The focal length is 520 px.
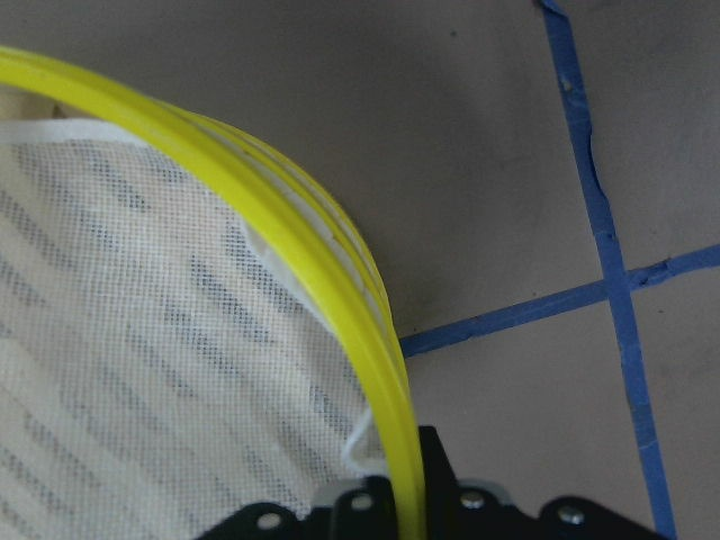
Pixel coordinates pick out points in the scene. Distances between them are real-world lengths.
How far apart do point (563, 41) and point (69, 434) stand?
23.1 centimetres

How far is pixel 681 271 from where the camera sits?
237mm

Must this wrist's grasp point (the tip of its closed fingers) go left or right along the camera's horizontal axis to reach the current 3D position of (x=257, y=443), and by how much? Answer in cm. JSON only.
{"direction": "left", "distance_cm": 4.3}

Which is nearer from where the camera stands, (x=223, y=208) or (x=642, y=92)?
(x=223, y=208)

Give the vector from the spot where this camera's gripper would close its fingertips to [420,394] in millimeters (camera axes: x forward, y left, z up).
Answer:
(89, -16, -2)

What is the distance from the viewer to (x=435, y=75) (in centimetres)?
21.9

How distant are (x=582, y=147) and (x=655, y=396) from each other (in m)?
0.125

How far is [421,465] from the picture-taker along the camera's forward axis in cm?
12.5

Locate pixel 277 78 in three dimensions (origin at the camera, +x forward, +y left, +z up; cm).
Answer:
(21.9, 3.6, 8.0)

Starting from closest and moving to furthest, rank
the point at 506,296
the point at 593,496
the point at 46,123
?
1. the point at 46,123
2. the point at 506,296
3. the point at 593,496

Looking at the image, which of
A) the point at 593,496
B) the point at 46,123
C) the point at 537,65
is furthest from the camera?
the point at 593,496

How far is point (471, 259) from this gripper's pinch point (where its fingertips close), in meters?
0.105

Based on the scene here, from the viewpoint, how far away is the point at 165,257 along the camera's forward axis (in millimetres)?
143

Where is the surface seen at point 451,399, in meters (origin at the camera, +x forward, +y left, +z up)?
(0.250, -0.043, -0.062)

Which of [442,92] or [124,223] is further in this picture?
[442,92]

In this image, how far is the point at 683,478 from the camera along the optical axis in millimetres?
259

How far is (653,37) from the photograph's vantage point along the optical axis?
0.216 m

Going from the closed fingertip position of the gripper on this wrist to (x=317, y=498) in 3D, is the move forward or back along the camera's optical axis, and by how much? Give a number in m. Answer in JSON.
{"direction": "back", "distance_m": 0.030}

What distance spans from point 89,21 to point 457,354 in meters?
0.214

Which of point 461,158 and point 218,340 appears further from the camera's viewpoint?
point 461,158

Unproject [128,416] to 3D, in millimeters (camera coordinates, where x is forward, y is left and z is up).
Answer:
(153, 68, -43)

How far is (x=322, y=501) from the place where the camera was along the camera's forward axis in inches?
4.95

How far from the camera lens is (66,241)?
0.142 meters

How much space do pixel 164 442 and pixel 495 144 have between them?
0.172 m

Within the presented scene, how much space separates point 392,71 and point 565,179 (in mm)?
88

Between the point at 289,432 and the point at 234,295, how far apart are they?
4.3 cm

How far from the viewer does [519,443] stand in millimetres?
255
